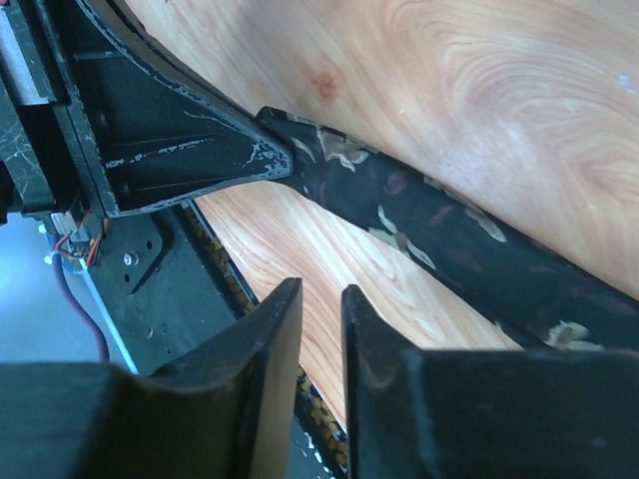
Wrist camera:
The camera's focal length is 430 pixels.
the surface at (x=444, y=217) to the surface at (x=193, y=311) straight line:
189 millimeters.
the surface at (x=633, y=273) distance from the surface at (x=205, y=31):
252 millimeters.
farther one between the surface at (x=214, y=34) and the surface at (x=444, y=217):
The surface at (x=214, y=34).
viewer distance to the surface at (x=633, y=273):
147 millimeters.
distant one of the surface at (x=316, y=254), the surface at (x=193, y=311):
The surface at (x=193, y=311).
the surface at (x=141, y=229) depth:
305 millimeters.
